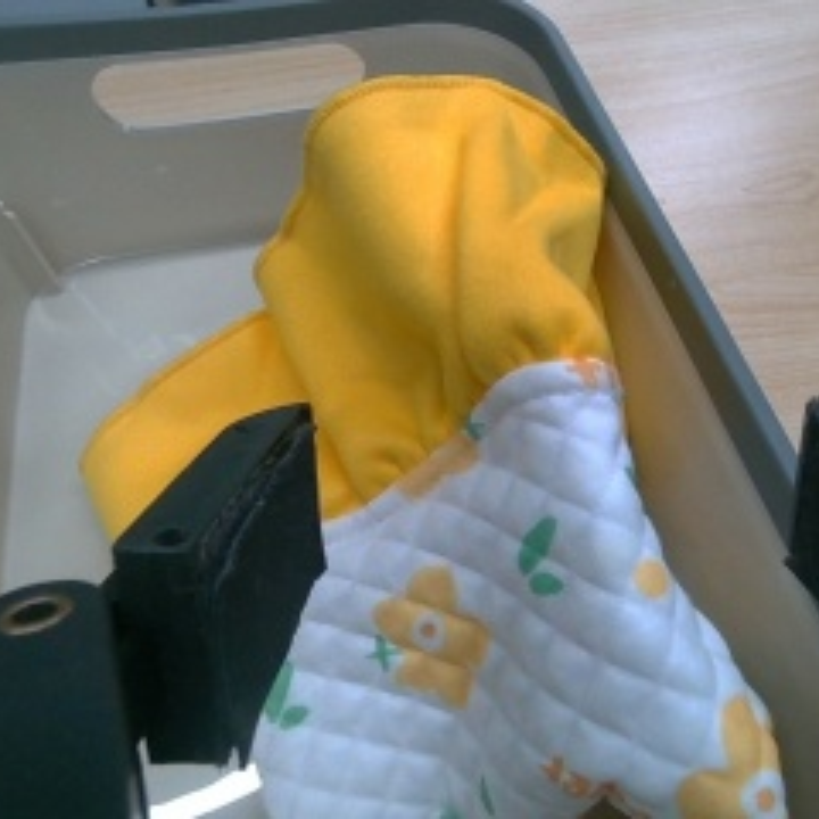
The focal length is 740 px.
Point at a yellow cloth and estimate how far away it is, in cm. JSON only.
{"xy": [424, 267], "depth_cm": 15.2}
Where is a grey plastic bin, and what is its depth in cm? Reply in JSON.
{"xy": [11, 243], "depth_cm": 24.4}
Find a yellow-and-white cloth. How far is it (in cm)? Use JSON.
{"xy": [510, 684], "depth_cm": 14.5}
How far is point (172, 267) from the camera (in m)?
0.273
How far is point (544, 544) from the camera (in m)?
0.138
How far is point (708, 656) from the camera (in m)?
0.130
